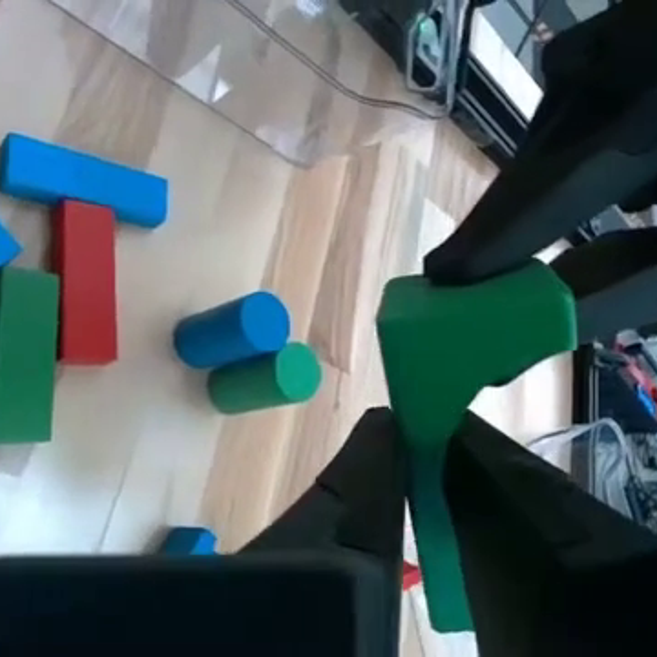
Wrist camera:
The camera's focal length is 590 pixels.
If I tell you to grab whichever is farther right in the image, which do you take, the blue cylinder at column 239, row 331 or the red bar? Format: JSON
=> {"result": "the blue cylinder"}
If the red bar and the blue cylinder at column 239, row 331 were swept leftward together in the camera's view, which of the red bar or the blue cylinder at column 239, row 331 would be at the back, liable to be bumped from behind? Format: JSON
=> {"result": "the blue cylinder"}
